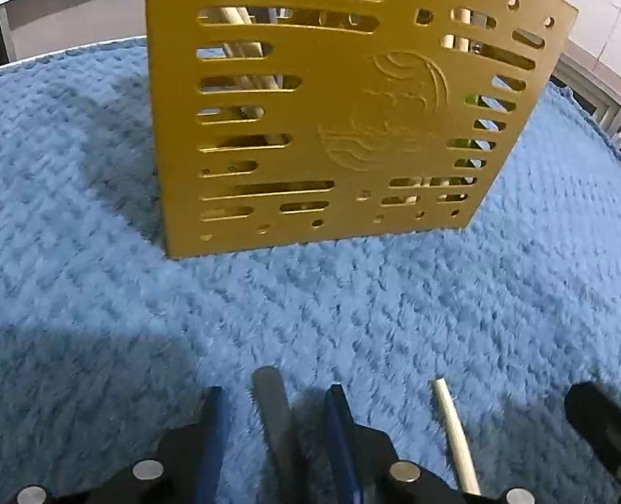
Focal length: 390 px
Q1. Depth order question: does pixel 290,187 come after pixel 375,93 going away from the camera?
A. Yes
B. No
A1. A

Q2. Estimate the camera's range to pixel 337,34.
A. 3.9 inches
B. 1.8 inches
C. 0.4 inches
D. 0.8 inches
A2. A

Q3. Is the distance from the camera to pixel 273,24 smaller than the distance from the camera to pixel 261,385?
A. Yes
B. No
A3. A

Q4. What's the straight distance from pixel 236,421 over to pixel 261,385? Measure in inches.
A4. 0.6 inches

